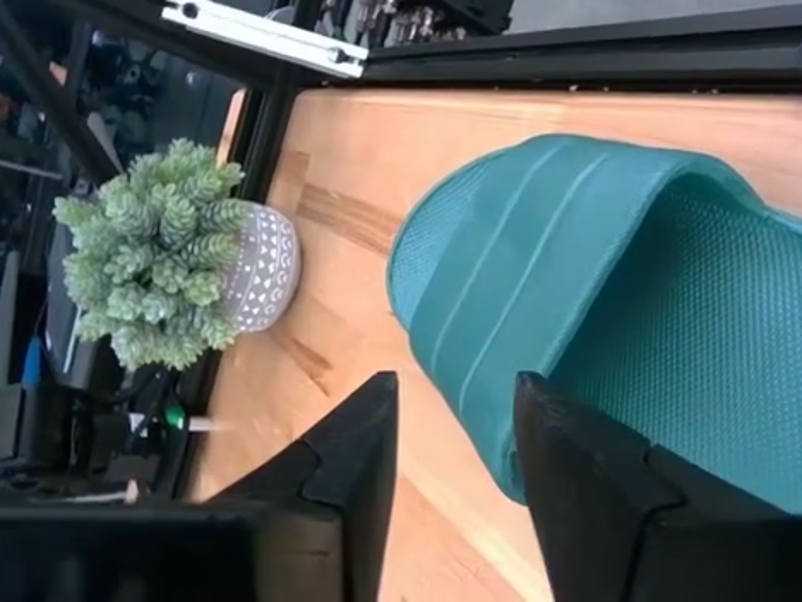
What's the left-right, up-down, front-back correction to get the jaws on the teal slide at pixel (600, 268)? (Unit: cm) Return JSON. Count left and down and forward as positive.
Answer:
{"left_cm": -3.7, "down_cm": -1.6, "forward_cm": 3.4}
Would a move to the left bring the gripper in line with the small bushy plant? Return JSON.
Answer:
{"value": true}
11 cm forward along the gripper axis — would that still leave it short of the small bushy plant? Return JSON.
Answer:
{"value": true}
